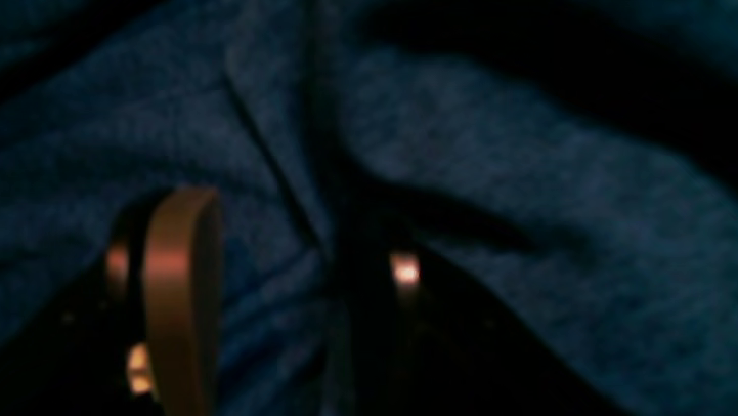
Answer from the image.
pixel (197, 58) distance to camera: 4.3 inches
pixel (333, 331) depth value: 3.9 inches
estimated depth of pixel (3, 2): 4.2 inches
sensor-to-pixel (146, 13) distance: 4.3 inches
